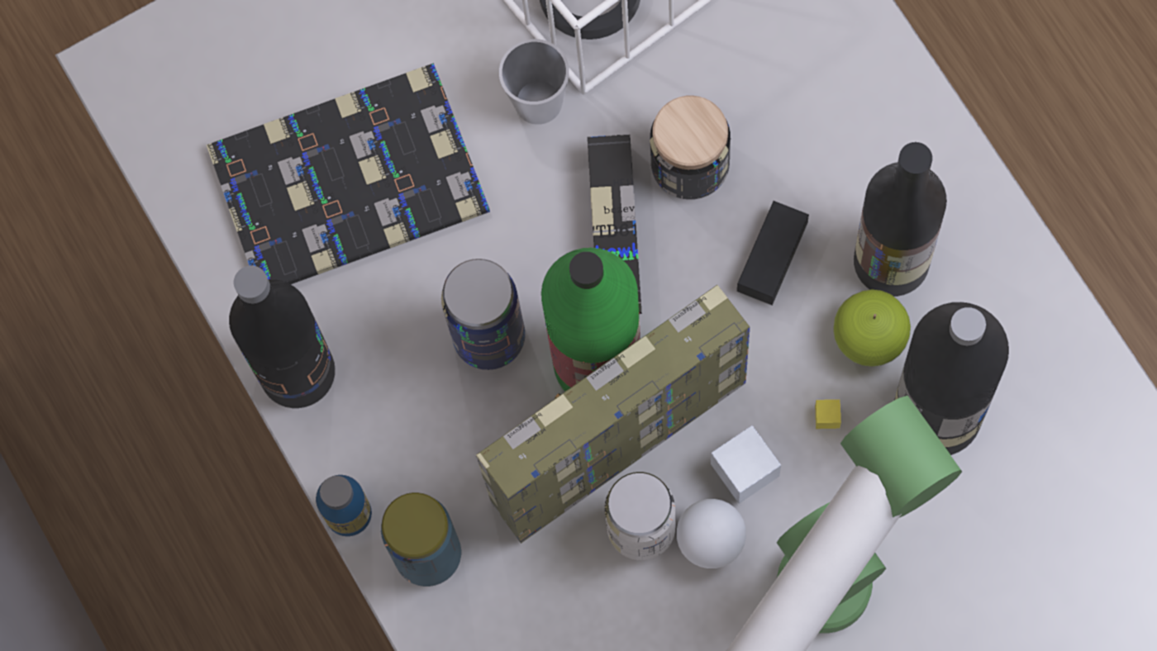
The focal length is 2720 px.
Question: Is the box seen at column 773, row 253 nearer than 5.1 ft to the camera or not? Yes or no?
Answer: no

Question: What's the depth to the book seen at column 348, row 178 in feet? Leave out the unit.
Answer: 9.0

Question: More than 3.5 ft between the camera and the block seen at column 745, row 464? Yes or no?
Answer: yes

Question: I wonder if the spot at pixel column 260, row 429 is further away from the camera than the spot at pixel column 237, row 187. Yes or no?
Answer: yes

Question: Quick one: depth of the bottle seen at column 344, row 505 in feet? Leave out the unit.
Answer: 8.4

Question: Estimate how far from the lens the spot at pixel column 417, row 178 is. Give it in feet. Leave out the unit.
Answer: 9.0

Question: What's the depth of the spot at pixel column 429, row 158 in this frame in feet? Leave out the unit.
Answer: 9.0

